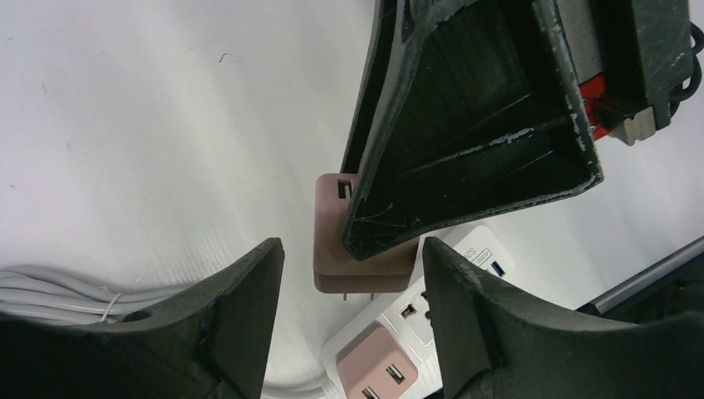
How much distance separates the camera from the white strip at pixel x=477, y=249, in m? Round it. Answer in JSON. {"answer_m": 0.26}
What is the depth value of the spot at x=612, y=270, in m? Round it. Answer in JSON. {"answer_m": 0.32}
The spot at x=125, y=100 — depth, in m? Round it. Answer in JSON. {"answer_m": 0.26}
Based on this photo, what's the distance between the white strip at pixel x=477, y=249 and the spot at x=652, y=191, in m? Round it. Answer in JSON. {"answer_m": 0.21}
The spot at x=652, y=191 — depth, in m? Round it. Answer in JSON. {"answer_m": 0.33}
